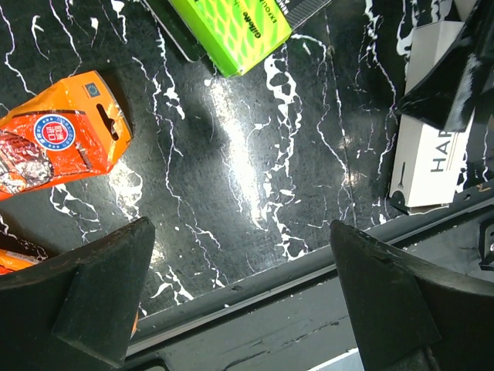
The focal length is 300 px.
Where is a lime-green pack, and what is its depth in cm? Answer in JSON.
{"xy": [239, 32], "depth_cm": 19.2}
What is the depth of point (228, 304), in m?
0.338
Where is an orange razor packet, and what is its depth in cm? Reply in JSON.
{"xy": [67, 135], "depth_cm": 21.2}
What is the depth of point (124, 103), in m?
0.238
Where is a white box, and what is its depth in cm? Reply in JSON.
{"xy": [429, 152], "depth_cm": 28.0}
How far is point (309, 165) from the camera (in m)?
0.294
